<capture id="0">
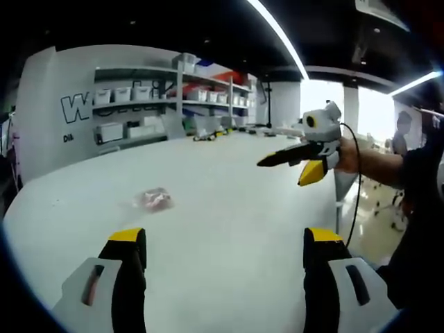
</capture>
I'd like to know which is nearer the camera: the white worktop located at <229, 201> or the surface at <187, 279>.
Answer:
The surface at <187, 279>
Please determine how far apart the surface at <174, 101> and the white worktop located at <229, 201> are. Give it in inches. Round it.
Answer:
Roughly 95 inches
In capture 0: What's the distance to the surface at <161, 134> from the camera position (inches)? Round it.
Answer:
Roughly 89 inches
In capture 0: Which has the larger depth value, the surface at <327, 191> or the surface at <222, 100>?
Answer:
The surface at <222, 100>
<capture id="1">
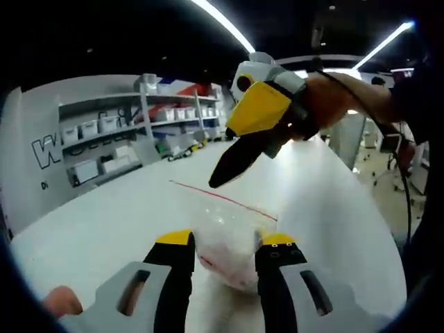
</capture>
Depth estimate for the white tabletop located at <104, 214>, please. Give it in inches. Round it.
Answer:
Roughly 12 inches
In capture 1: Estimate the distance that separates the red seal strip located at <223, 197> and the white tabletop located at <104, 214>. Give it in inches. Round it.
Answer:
Roughly 14 inches
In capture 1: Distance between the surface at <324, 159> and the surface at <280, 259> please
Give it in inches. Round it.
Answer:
Roughly 18 inches
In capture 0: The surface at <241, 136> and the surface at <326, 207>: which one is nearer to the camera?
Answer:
The surface at <326, 207>
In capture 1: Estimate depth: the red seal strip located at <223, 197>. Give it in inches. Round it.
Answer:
Roughly 12 inches
